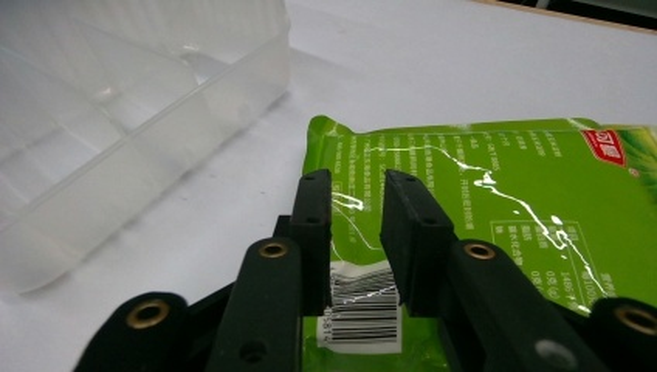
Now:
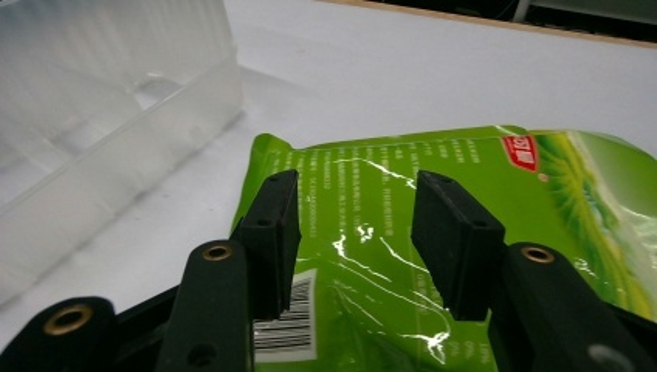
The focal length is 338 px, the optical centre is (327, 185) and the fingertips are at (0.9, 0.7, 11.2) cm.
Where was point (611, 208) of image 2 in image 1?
out of view
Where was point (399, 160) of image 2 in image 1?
[474, 150]
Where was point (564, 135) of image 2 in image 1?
[647, 131]
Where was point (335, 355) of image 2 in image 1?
[424, 349]
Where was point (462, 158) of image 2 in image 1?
[542, 151]
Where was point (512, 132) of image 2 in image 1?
[586, 126]
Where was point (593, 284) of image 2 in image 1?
out of view
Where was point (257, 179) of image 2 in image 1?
[316, 162]
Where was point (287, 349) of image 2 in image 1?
[374, 341]
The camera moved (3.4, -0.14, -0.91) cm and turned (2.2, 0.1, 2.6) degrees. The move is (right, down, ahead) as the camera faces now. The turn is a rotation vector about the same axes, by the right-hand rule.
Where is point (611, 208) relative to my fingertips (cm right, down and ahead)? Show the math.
In image 1: out of view, so can't triangulate
Depth by eye ≈ 15.7 cm
Right of the camera = (x - centre x) × depth / focal length = (611 - 327) × 15.7 / 338 = 13.2 cm
Down from the camera = (y - centre y) × depth / focal length = (208 - 185) × 15.7 / 338 = 1.1 cm
Offset = (right, down, depth) - fingertips = (13.2, 1.1, 15.7) - (0.9, 0.7, 11.2) = (12.3, 0.4, 4.5) cm
Between the fingers? no
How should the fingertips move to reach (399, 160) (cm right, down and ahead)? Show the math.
In image 1: (474, 150)
Lens distortion: small
Corrected for the turn = (474, 150) rotated by (-2.2, -0.1, -2.6) degrees = (471, 157)
Parallax in x = 471 - 399 = 72 px
Pixels from centre = 471 - 327 = 144 px
Depth = (focal length × move right - pixels from centre × move ahead) / parallax = (338 × 3.4 - 144 × (-0.91)) / 72 = (1149.2 - (-131.04)) / 72 = 1280.24 / 72 = 17.8 cm
Right of the camera = (x - centre x) × depth / focal length = (399 - 327) × 17.8 / 338 = 3.8 cm
Down from the camera = (y - centre y) × depth / focal length = (160 - 185) × 17.8 / 338 = -1.3 cm
Offset = (right, down, depth) - fingertips = (3.8, -1.3, 17.8) - (0.9, 0.7, 11.2) = (2.9, -2.0, 6.6) cm
Between the fingers? no
